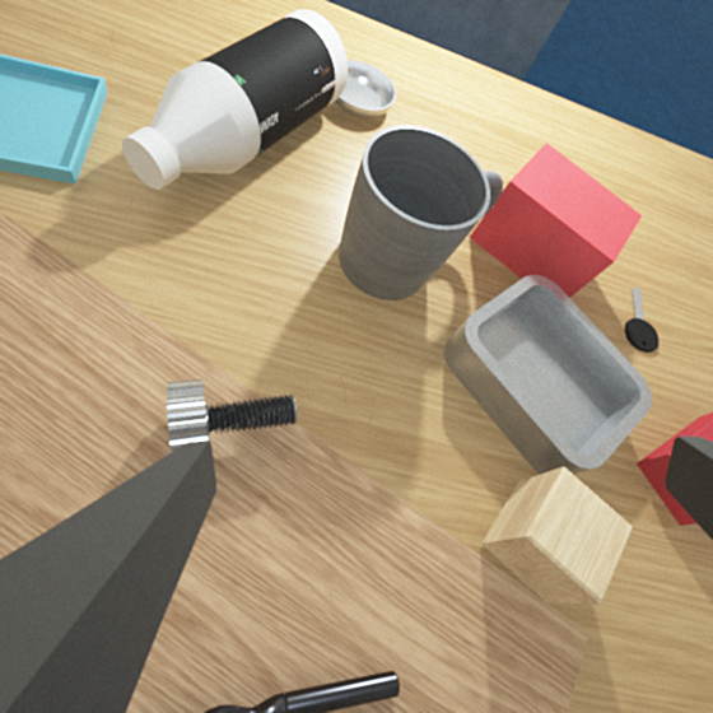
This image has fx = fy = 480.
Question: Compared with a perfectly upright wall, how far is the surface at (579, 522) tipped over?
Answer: about 90°

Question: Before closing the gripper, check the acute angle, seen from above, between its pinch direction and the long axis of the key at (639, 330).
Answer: about 79°

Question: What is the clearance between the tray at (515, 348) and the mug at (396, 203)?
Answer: about 0.03 m

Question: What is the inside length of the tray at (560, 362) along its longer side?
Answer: about 0.09 m

